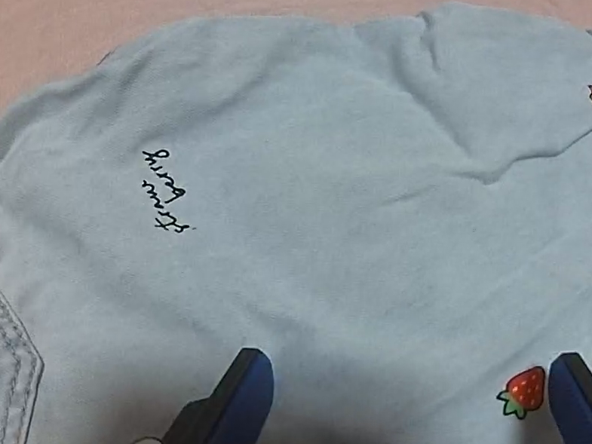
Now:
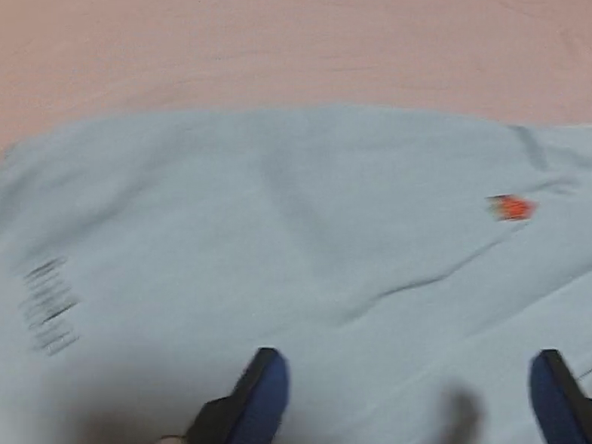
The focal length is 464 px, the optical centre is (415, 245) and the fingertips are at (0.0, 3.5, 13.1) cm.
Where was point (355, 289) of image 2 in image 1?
[491, 156]
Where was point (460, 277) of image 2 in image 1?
[575, 154]
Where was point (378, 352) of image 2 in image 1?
[519, 215]
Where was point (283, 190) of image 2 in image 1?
[408, 78]
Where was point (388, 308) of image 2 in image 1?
[521, 175]
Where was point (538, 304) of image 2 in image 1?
out of view
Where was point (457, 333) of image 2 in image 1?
[582, 204]
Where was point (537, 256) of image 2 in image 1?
out of view
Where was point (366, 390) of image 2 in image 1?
[513, 251]
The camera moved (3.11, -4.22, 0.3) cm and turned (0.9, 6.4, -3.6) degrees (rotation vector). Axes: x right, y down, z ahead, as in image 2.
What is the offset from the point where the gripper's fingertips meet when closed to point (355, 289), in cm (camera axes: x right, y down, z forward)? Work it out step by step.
In image 1: (491, 156)
Lens distortion: small
Without the rotation = (491, 156) rotated by (-0.9, -6.4, 3.6) degrees = (444, 168)
Disparity in y = 168 - 289 = -121 px
Pixels from centre = 168 - 245 = -77 px
Depth = (focal length × move down - pixels from centre × move ahead) / disparity = (464 × (-4.22) - (-77) × 0.3) / (-121) = (-1958.08 - (-23.1)) / (-121) = -1934.98 / (-121) = 16.0 cm
Right of the camera = (x - centre x) × depth / focal length = (355 - 415) × 16.0 / 464 = -2.1 cm
Down from the camera = (y - centre y) × depth / focal length = (289 - 245) × 16.0 / 464 = 1.5 cm
Offset = (right, down, depth) - fingertips = (-2.1, 1.5, 16.0) - (0.0, 3.5, 13.1) = (-2.1, -2.0, 2.9) cm
Would the fingertips close on that exact spot? no
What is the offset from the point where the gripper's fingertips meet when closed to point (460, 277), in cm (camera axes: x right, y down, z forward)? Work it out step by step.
In image 1: (575, 154)
Lens distortion: small
Without the rotation = (575, 154) rotated by (-0.9, -6.4, 3.6) degrees = (524, 173)
Disparity in y = 173 - 277 = -104 px
Pixels from centre = 173 - 245 = -72 px
Depth = (focal length × move down - pixels from centre × move ahead) / disparity = (464 × (-4.22) - (-72) × 0.3) / (-104) = (-1958.08 - (-21.6)) / (-104) = -1936.48 / (-104) = 18.6 cm
Right of the camera = (x - centre x) × depth / focal length = (460 - 415) × 18.6 / 464 = 1.8 cm
Down from the camera = (y - centre y) × depth / focal length = (277 - 245) × 18.6 / 464 = 1.3 cm
Offset = (right, down, depth) - fingertips = (1.8, 1.3, 18.6) - (0.0, 3.5, 13.1) = (1.8, -2.2, 5.5) cm
Would the fingertips close on that exact spot? no
